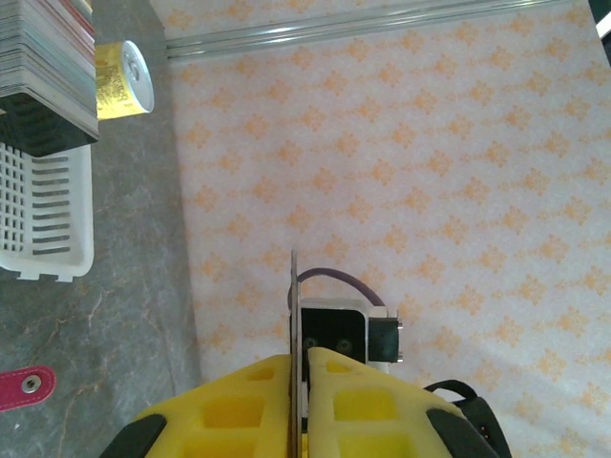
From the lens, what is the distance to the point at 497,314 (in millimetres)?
731

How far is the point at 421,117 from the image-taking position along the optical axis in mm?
798

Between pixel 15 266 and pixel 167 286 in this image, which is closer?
pixel 15 266

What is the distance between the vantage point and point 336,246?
29.85 inches

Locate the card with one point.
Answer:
(293, 305)

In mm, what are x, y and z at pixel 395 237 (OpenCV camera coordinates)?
(192, 15, 759)

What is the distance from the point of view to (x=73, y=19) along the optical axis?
297 millimetres

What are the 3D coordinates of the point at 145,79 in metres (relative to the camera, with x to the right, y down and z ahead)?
(-0.179, -0.173, 0.429)

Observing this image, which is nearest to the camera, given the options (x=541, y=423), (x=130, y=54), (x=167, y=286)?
(x=130, y=54)

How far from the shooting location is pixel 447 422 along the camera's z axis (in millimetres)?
59

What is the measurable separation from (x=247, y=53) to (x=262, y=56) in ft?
0.109

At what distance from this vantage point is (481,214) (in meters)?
0.762

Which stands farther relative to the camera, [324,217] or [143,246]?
[324,217]

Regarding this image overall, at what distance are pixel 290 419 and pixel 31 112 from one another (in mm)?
278

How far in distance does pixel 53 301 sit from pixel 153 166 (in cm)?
32.3

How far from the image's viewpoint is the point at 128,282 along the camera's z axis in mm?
446

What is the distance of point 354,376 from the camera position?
7.5 centimetres

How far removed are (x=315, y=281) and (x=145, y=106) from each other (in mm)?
454
